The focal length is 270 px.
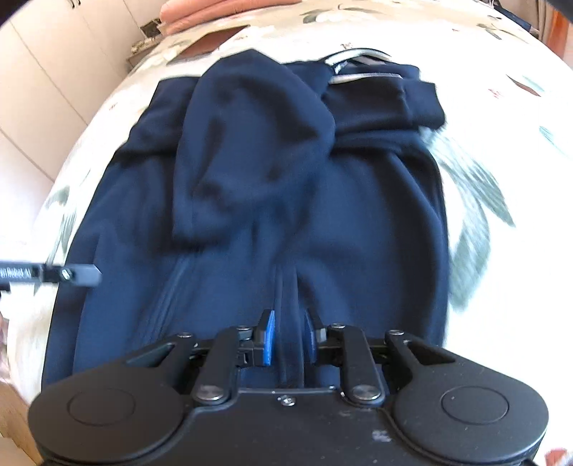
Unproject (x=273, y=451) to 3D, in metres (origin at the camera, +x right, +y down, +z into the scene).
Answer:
(-0.003, 0.039, 0.039)

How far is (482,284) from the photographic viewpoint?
21.6 centimetres

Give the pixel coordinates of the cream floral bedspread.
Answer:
[501,107]

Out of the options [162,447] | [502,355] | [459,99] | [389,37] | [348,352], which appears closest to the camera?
[162,447]

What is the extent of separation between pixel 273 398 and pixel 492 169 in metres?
0.365

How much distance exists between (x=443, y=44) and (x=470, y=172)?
17.71 inches

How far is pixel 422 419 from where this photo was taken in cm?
4.3

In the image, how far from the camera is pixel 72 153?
1.723 ft

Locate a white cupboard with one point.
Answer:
[49,69]

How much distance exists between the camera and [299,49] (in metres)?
0.472

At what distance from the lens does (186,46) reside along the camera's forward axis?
2.241ft

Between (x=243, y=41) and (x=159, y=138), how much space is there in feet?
1.700

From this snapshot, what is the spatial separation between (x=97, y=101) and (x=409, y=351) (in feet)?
6.452

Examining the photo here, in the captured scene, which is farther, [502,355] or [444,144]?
[444,144]

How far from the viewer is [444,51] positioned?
0.402m

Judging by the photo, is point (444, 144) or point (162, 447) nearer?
point (162, 447)

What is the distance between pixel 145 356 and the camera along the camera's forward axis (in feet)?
0.231

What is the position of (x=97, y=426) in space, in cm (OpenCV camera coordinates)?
(-4.1, 3.9, 3.5)

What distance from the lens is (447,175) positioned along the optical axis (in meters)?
0.269
